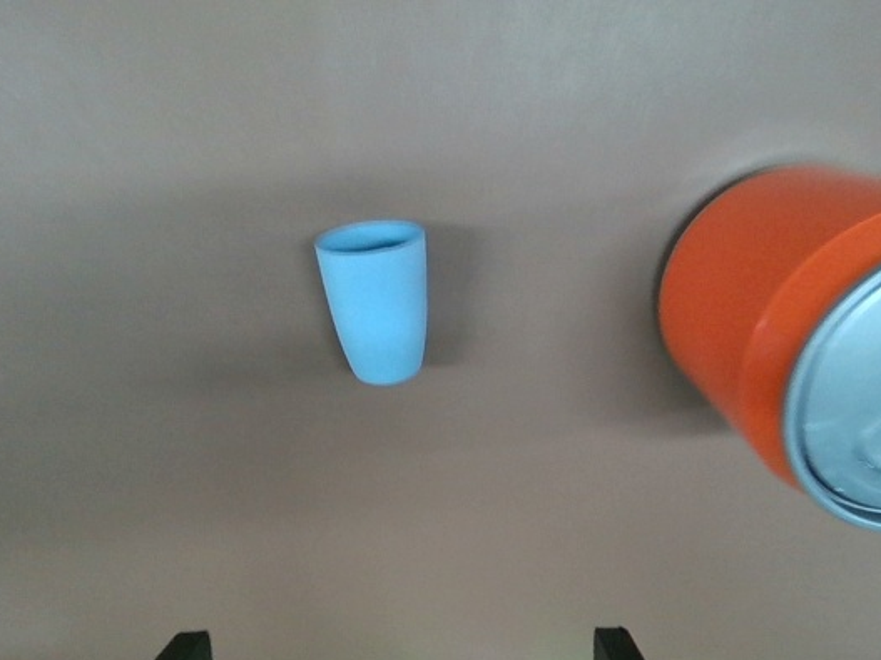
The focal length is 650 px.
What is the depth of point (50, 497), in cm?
60.5
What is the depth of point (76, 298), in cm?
52.2
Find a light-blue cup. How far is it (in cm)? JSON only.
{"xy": [373, 263], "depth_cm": 43.0}
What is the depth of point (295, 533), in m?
0.62
